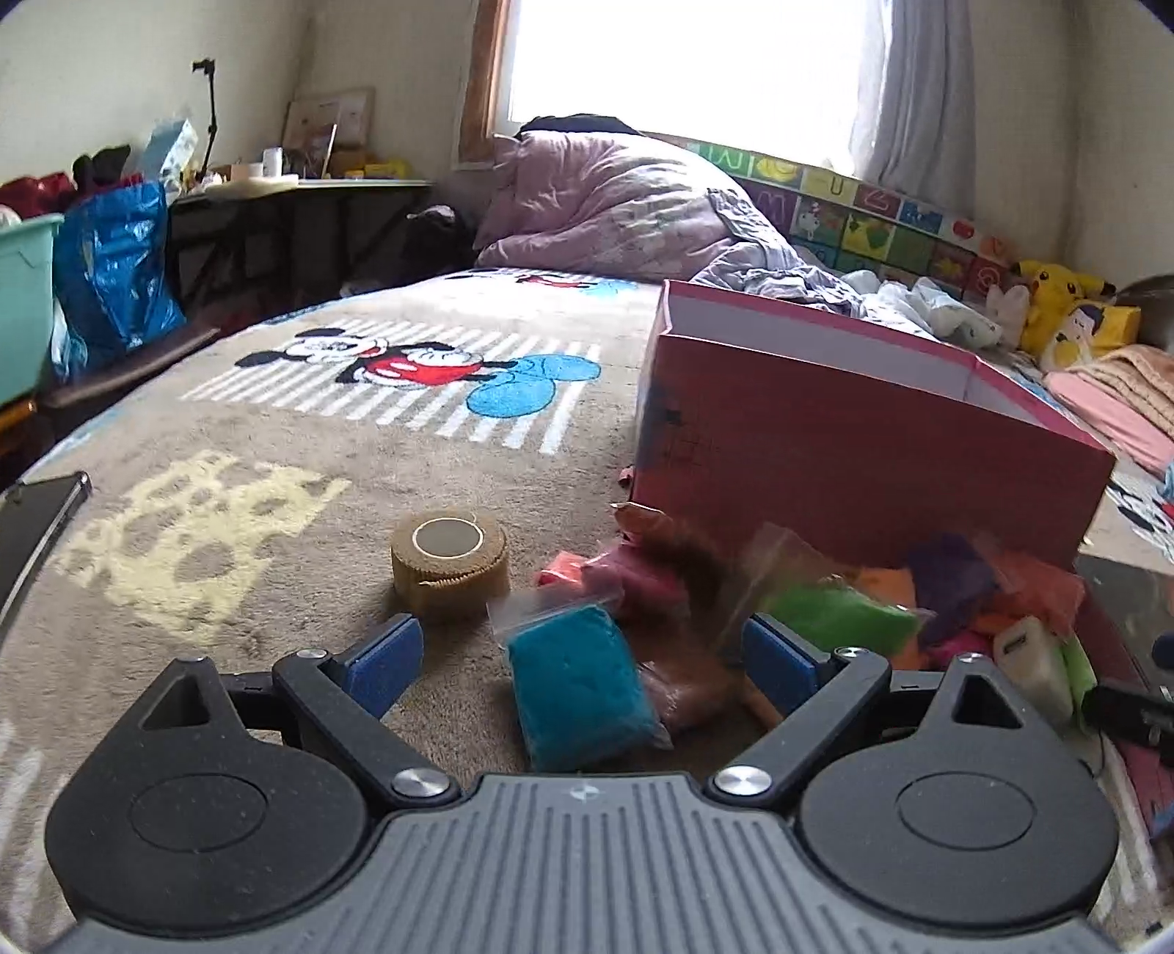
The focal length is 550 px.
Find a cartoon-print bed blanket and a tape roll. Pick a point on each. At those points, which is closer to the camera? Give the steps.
Cartoon-print bed blanket: pixel (254, 478), depth ≈ 27.3 cm
Tape roll: pixel (450, 558), depth ≈ 20.2 cm
Comparison: 20.2 < 27.3
Closer: tape roll
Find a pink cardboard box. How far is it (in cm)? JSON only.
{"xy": [866, 439], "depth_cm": 21.4}
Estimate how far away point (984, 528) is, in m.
0.221
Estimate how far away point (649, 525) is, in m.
0.210
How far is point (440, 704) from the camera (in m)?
0.171
